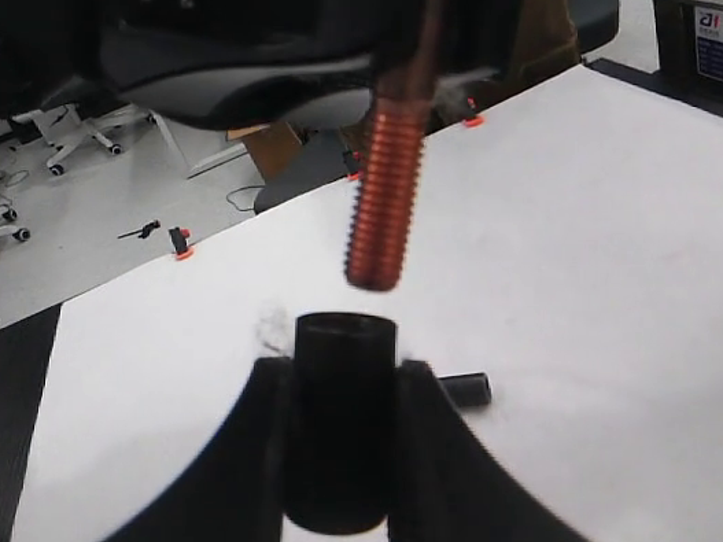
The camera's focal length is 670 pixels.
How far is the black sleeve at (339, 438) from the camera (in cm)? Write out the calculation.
Real span ≈ 3.6 cm
Edges: (337, 535), (343, 313)
Span in pixels = sqrt((343 - 337)^2 + (535 - 313)^2) = 222 px
Depth = focal length * real span / span in pixels = 670 * 3.6 / 222 = 10.9 cm
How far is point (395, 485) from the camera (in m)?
0.100
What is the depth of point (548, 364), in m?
0.396
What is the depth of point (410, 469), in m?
0.089
